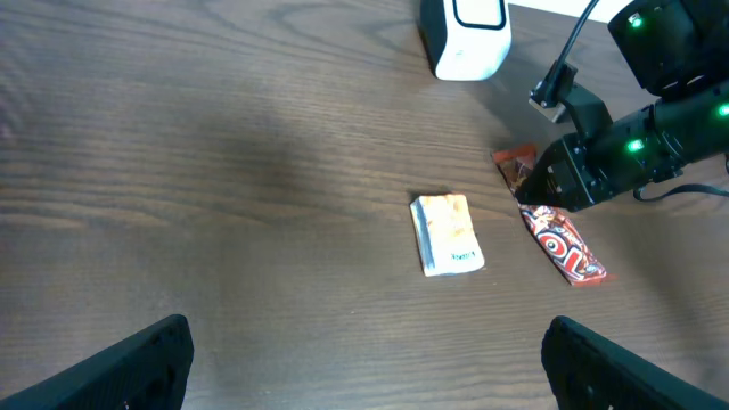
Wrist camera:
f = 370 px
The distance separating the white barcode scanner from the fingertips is 40 centimeters.
